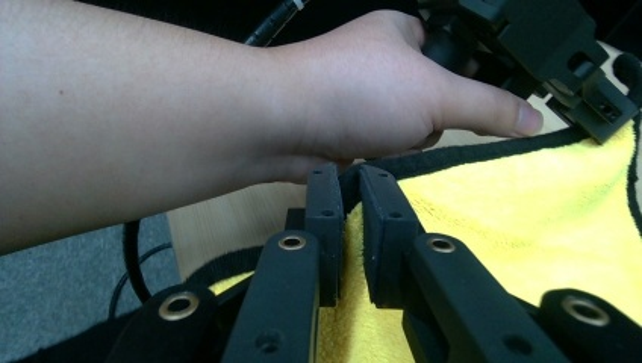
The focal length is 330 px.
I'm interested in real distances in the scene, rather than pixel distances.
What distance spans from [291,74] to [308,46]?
20 millimetres

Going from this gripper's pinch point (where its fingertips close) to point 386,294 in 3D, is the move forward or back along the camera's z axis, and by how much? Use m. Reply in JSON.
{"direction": "back", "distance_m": 0.032}

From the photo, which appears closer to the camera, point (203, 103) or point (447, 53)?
point (203, 103)

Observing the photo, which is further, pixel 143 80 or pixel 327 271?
pixel 143 80

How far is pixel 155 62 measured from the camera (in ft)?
0.417

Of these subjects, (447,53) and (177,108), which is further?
(447,53)

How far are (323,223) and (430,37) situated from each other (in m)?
0.152

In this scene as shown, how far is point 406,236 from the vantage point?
0.075 meters

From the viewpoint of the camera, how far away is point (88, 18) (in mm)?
124

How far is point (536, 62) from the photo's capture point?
0.528 feet

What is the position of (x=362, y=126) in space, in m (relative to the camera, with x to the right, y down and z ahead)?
(0.020, -0.026, 0.156)

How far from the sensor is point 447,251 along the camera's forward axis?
0.218 feet

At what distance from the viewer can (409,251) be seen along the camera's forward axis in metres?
0.074

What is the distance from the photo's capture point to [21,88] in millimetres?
109

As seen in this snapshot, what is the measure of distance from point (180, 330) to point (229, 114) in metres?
0.104

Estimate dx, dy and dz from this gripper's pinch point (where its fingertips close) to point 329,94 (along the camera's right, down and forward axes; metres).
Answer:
(-0.005, -0.046, 0.037)

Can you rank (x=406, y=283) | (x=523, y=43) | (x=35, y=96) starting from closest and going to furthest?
(x=406, y=283) → (x=35, y=96) → (x=523, y=43)

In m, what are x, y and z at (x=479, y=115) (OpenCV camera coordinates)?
(0.080, -0.033, 0.166)

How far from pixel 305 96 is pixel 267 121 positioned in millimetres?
21

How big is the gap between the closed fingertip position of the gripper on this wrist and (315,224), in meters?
0.037

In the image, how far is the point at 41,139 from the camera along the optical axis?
0.114 metres

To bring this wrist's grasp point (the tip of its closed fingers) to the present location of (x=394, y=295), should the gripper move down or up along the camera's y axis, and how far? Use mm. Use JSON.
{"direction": "down", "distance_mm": 21}

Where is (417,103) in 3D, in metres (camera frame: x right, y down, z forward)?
(0.045, -0.037, 0.155)

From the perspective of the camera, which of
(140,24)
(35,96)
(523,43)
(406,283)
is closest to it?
(406,283)

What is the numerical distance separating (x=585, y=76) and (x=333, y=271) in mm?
174

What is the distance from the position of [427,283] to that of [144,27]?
14.0 cm

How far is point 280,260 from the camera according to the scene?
0.063 meters
